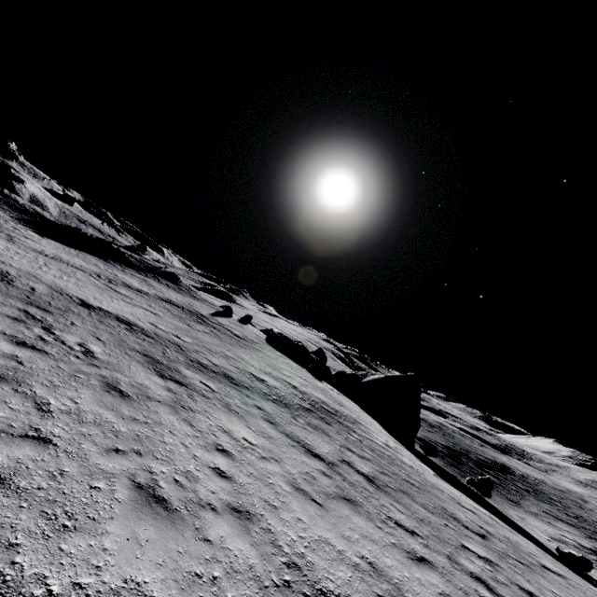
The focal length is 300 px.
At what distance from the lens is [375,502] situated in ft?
31.0

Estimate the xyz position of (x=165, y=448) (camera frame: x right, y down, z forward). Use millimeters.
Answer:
(-3048, 3433, 6844)

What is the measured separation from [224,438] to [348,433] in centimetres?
919

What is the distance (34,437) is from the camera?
527 centimetres

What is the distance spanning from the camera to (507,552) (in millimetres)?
10711

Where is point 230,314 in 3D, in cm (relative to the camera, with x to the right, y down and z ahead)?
(-908, 219, 4006)

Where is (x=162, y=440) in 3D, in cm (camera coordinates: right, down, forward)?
(-321, 337, 707)

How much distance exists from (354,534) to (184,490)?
4.31 m

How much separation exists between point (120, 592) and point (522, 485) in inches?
2812

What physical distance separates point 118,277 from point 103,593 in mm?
30014

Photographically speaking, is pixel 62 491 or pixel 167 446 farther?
pixel 167 446

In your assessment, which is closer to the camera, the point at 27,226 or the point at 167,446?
the point at 167,446

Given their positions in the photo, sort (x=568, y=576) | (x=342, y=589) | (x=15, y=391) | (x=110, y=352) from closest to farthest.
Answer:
(x=342, y=589)
(x=15, y=391)
(x=110, y=352)
(x=568, y=576)

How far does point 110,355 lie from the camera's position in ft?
33.9

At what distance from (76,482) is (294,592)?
13.0 ft

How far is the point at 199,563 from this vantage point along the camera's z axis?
4.50 meters

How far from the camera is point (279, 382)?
63.2ft

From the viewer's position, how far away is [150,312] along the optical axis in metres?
21.1

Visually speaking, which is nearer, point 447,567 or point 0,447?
point 0,447

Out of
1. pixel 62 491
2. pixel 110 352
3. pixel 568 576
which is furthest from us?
pixel 568 576

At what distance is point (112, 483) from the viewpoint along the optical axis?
5.14 metres

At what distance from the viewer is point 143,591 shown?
3766mm

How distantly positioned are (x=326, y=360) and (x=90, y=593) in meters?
60.8
